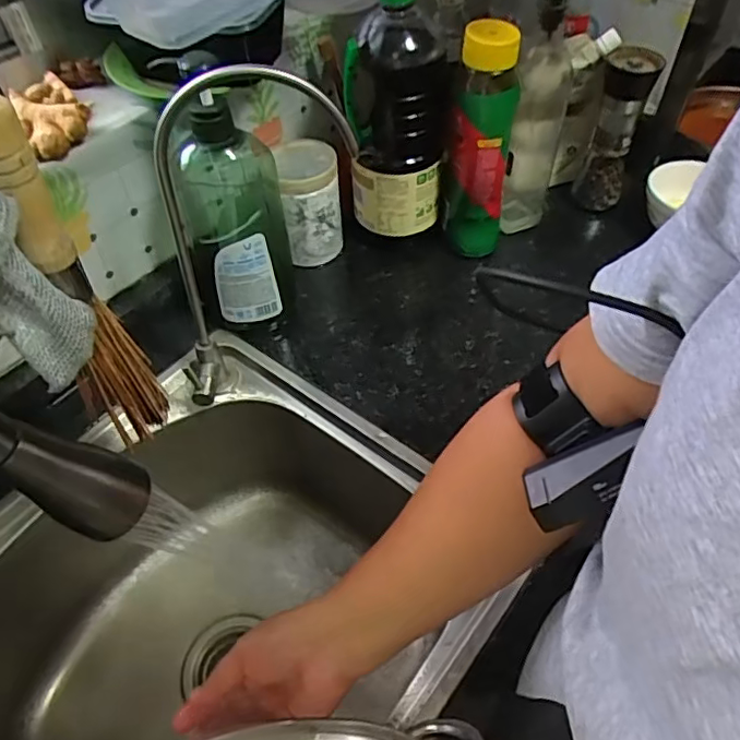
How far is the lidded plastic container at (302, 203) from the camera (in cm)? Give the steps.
Edge pixels: (301, 138), (324, 265)
Physical span ≈ 15.0 cm
Span in pixels = √((324 - 301)² + (265 - 138)²) = 129 px
Focal length ≈ 620 px
Distance = focal length · physical span / span in pixels = 620 · 15.0 / 129 = 72.1 cm
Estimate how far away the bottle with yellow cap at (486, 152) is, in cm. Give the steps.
Edge pixels: (497, 17), (465, 257)
Physical span ≈ 26.2 cm
Span in pixels = √((497 - 465)² + (257 - 17)²) = 242 px
Distance = focal length · physical span / span in pixels = 620 · 26.2 / 242 = 67.1 cm
